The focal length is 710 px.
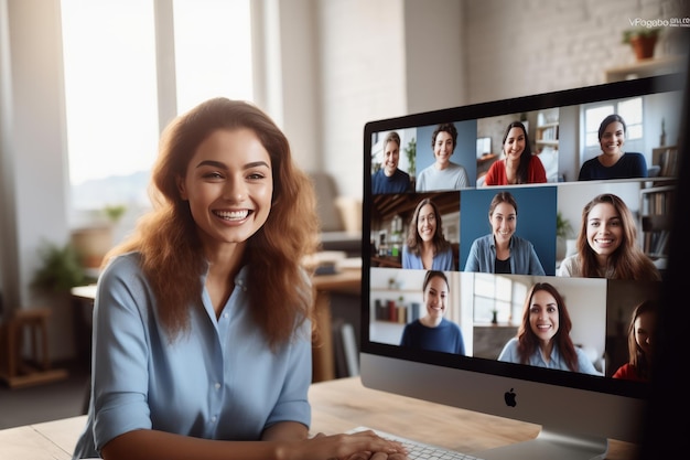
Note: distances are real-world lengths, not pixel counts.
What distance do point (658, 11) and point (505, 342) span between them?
15.2 feet

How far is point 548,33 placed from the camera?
18.4 ft

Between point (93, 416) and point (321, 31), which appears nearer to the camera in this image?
point (93, 416)

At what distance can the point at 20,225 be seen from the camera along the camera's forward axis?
16.1ft

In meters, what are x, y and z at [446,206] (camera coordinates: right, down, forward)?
(0.16, -0.04, 1.12)

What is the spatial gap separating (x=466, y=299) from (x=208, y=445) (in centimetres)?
44

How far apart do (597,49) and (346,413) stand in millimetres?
4645

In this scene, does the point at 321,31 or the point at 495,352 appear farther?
the point at 321,31

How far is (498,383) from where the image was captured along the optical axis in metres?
1.06

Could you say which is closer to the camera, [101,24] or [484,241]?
[484,241]

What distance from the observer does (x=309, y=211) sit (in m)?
1.39

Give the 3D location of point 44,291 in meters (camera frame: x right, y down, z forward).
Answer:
(-2.14, 0.44, 5.07)

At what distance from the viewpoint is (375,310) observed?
1.25 meters

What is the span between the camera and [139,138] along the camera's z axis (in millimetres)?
5863

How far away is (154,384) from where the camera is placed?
1.13 metres

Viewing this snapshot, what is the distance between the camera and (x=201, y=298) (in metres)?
1.19

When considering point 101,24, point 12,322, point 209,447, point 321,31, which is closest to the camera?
point 209,447

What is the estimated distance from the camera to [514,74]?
5.86 m

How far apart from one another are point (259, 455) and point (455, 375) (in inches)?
12.9

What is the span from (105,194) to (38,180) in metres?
0.81

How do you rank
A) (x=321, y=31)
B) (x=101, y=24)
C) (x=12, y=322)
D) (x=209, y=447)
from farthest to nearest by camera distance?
(x=321, y=31), (x=101, y=24), (x=12, y=322), (x=209, y=447)

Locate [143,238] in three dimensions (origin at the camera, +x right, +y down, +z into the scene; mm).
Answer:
(-347, 15, 1227)

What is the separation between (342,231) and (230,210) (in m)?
5.16
